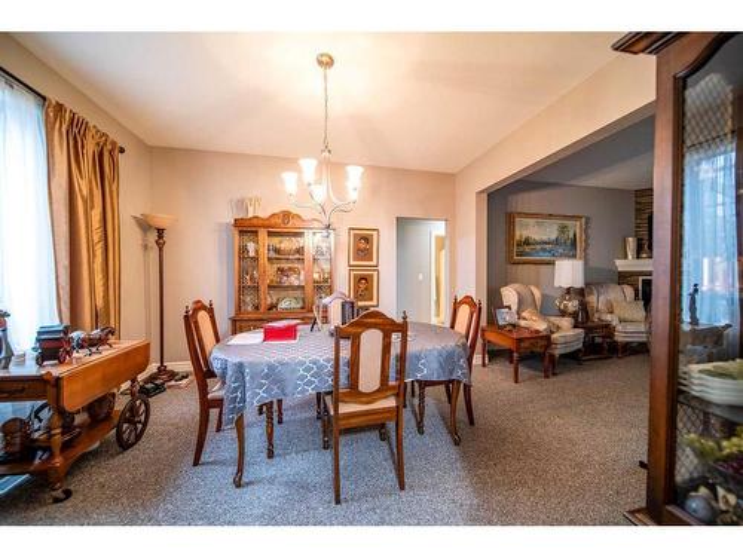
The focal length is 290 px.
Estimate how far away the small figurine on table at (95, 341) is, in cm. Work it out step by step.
Opposite edges: (70, 340), (115, 333)
Real size ≈ 28.2 cm
Size in pixels = sqrt((115 - 70)^2 + (340 - 333)^2) = 46 px
Distance from the camera = focal length * real size / size in pixels = 290 * 28.2 / 46 = 177.8 cm
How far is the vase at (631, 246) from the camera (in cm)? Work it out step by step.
Opposite edges: (630, 236), (631, 259)
Real size ≈ 38.3 cm
Size in pixels = sqrt((631 - 630)^2 + (259 - 236)^2) = 23 px
Distance from the camera = focal length * real size / size in pixels = 290 * 38.3 / 23 = 482.9 cm
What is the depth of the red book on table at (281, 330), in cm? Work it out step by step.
Opposite edges: (262, 331), (299, 330)
Real size ≈ 25.7 cm
Size in pixels = sqrt((299 - 262)^2 + (331 - 330)^2) = 37 px
Distance from the camera = focal length * real size / size in pixels = 290 * 25.7 / 37 = 201.4 cm
